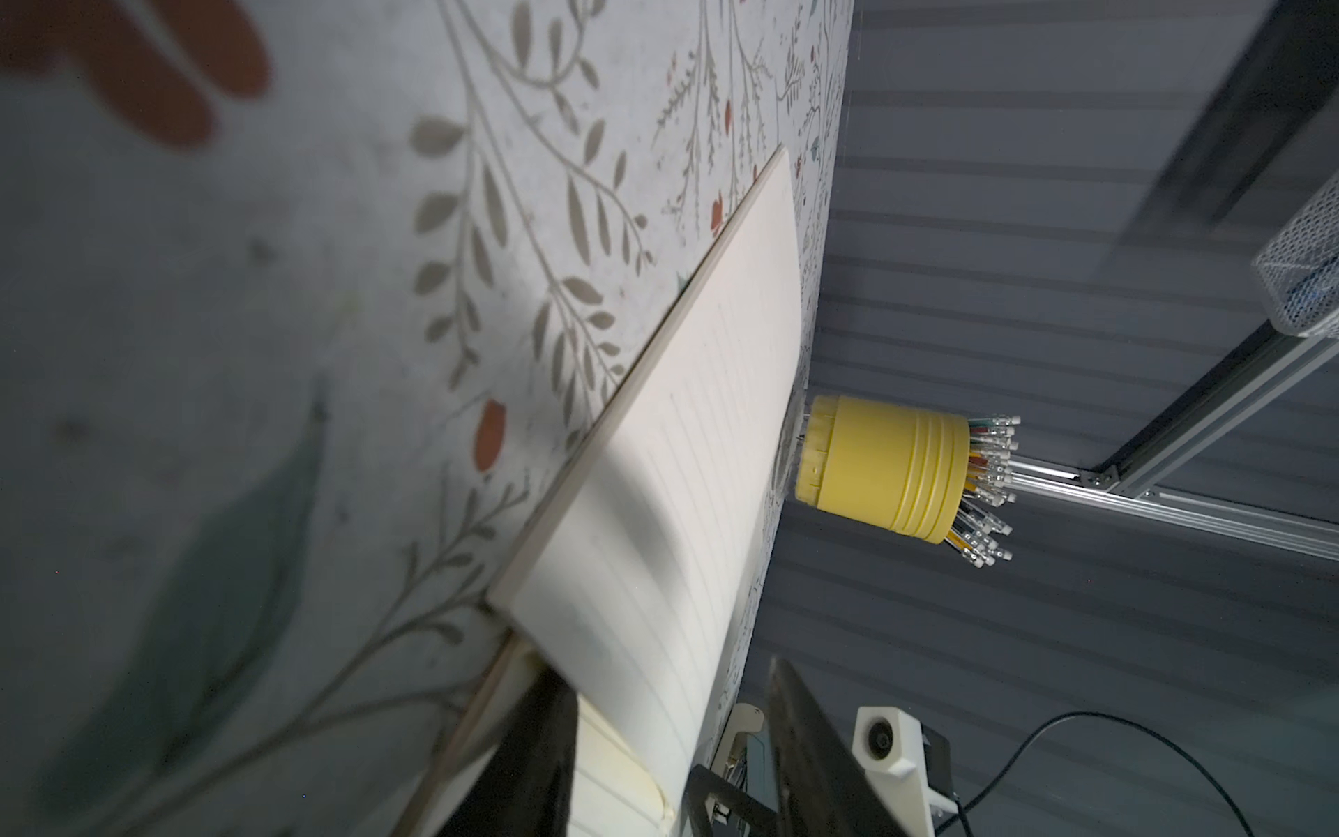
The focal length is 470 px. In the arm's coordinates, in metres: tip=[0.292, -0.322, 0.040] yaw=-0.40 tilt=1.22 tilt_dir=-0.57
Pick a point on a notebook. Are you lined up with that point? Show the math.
Notebook: at (616, 588)
Where the gripper would land if it went straight down: (599, 655)
Offset right in the image ≈ 0.011 m
Offset up in the image ≈ 0.007 m
Image right, in the arm's axes = (cos(yaw), sin(yaw)) = (cos(-0.40), sin(-0.40)) = (0.921, -0.389)
Image up, in the arm's axes = (-sin(yaw), cos(yaw)) = (0.389, 0.921)
Move = offset right * image right + offset up * image up = 0.011 * (0.921, -0.389) + 0.007 * (0.389, 0.921) = (0.013, 0.002) m
Target = tip + move = (0.292, -0.322) + (0.013, 0.002) = (0.305, -0.320) m
Distance to move = sqrt(0.013^2 + 0.002^2) = 0.013 m
Lined up (within 0.02 m)? 0.013 < 0.02, so yes
